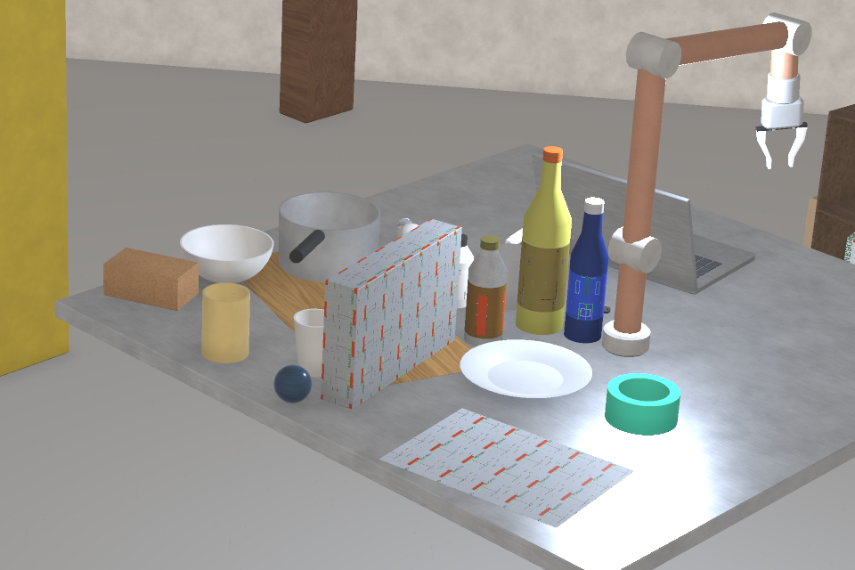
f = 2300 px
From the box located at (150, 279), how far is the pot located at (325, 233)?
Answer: About 0.30 metres.
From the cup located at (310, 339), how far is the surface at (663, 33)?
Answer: About 3.50 metres.
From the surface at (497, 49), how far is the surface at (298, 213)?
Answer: About 2.98 metres.
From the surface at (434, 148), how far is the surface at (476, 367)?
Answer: About 2.90 metres.
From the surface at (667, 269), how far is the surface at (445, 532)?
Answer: About 0.86 metres.
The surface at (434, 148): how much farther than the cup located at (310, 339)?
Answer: Around 2.92 metres, I think.
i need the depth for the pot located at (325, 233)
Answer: The pot located at (325, 233) sits about 3.77 metres away.
